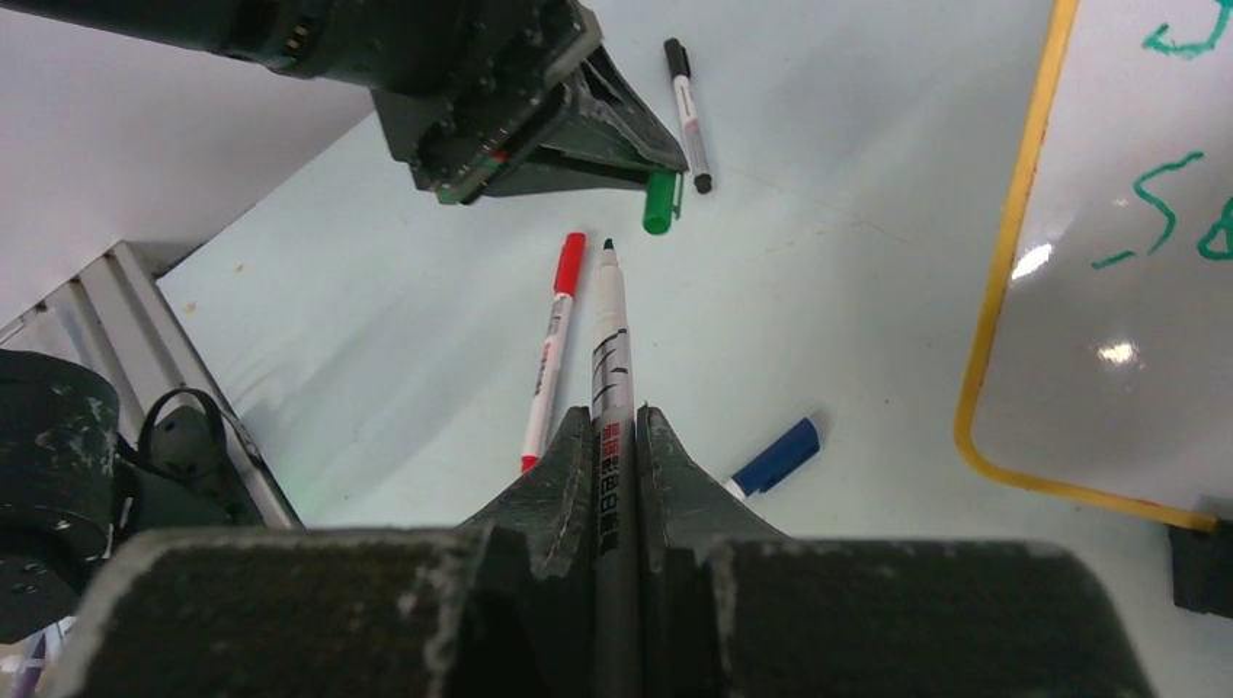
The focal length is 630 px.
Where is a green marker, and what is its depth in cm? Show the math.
Pixel: (665, 185)
Endpoints: (659, 234), (667, 172)
Size in the image = sqrt((667 - 659)^2 + (234 - 172)^2) = 63 px
Physical size: about 2.5 cm
Distance = focal length * physical size / size in the image = 630 * 2.5 / 63 = 25.0 cm
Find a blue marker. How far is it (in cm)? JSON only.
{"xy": [798, 444], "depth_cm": 26.3}
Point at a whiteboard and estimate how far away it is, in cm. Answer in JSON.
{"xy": [1094, 420], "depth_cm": 20.7}
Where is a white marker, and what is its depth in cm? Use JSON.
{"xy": [576, 240], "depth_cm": 35.5}
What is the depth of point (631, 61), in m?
0.442
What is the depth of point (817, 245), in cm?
32.3
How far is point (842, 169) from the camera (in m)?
0.344
